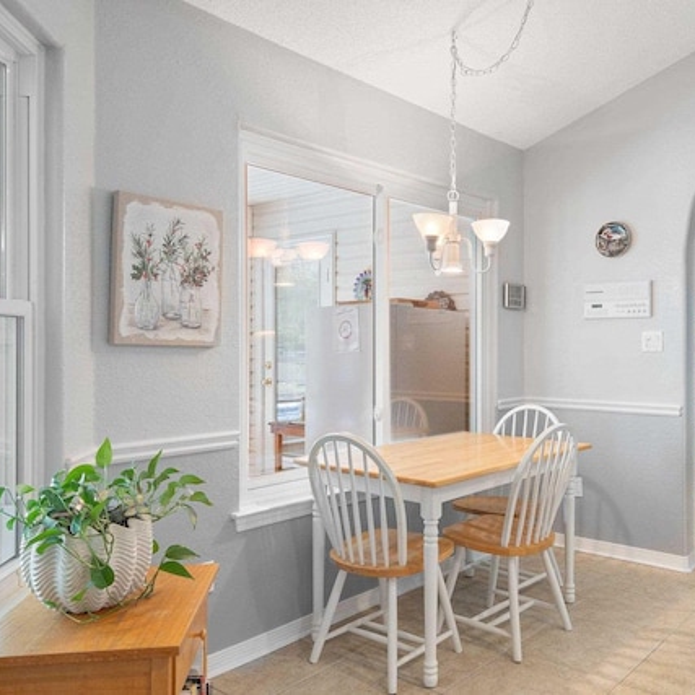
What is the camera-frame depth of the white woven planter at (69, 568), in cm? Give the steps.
Opposite edges: (20, 574), (153, 537)
Physical size across the line of sight ~ 28.8 cm
Size in the image = sqrt((153 - 20)**2 + (574 - 537)**2) = 138 px
Focal length ~ 700 px
Distance = focal length * physical size / size in the image = 700 * 28.8 / 138 = 146.1 cm
